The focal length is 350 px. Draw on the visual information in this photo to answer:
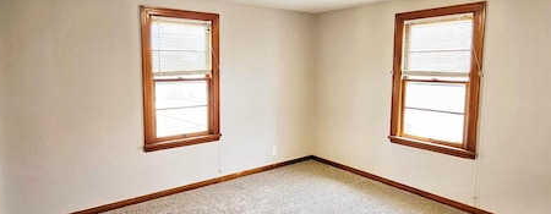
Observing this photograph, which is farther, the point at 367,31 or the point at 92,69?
the point at 367,31

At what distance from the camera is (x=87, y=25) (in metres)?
3.05

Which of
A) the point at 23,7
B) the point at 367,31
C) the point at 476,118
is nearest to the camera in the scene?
the point at 23,7

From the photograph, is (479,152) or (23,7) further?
(479,152)

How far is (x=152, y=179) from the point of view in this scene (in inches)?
143

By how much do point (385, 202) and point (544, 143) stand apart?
1465mm

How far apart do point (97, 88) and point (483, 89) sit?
11.7 ft

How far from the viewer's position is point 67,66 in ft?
9.82

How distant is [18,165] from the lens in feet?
9.38

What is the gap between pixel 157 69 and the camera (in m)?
3.54

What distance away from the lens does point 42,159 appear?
2.96 m

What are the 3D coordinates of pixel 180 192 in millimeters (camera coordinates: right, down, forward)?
(-1034, 929, 3807)

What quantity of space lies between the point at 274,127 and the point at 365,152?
1203mm

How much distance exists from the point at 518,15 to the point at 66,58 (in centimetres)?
388

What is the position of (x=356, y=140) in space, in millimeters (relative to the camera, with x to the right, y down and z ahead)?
(1035, 417, 4428)

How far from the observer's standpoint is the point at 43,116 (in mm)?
2925

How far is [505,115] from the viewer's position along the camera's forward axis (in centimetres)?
308

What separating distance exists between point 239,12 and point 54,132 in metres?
2.25

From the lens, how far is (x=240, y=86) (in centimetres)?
420

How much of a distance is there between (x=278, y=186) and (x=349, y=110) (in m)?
1.34

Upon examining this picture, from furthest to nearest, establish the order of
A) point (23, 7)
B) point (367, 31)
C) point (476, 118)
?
point (367, 31), point (476, 118), point (23, 7)

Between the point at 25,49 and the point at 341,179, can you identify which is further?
the point at 341,179

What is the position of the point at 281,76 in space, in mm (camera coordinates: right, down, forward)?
(72, -410, 4588)
